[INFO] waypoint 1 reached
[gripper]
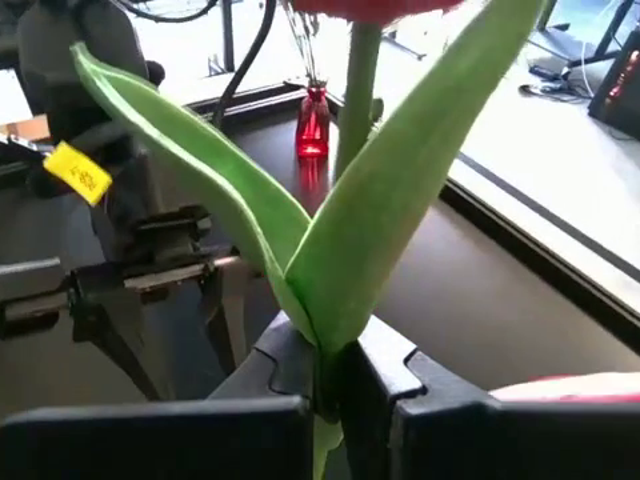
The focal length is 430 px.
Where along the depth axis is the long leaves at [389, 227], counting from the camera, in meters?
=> 0.080 m.
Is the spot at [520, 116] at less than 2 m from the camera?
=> No.
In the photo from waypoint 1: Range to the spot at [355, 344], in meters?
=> 0.080 m.
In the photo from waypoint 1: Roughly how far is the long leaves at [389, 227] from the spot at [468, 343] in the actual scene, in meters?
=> 0.444 m.
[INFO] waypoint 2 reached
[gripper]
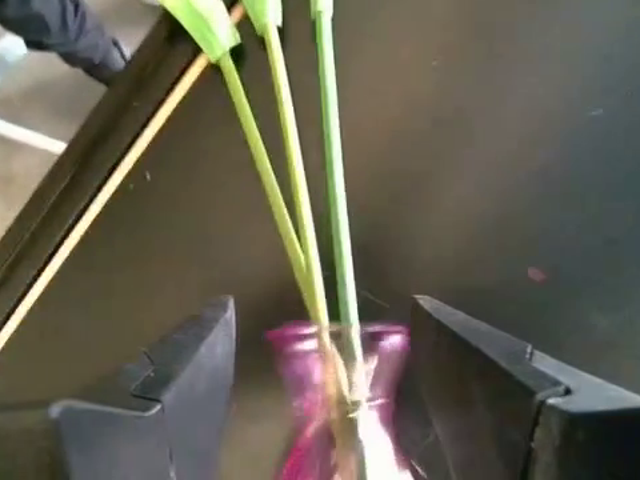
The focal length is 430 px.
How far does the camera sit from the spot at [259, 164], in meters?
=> 0.146 m.
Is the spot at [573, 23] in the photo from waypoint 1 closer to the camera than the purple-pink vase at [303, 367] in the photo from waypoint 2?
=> No.
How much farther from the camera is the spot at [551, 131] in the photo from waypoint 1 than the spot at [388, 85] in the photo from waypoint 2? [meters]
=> 2.473 m.
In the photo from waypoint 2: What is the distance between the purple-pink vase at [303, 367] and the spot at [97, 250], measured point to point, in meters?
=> 0.084 m.
